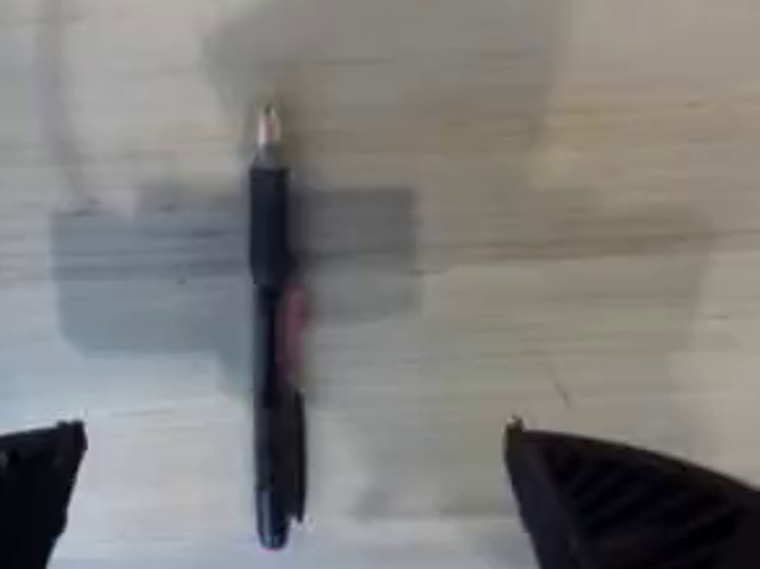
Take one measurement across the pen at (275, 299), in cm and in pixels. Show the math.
Actual size ≈ 14.2 cm
Endpoints: (271, 107), (281, 546)
Size in the image = √((281 − 271)² + (546 − 107)²) = 439 px
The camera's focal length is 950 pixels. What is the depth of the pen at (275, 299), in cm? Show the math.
Depth = focal length × actual size / size in the image = 950 × 14.2 / 439 = 30.7 cm
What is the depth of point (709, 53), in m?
0.257
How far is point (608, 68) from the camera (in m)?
0.259
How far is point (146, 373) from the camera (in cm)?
29.8
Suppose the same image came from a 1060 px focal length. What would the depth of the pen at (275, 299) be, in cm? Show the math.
Depth = focal length × actual size / size in the image = 1060 × 14.2 / 439 = 34.3 cm
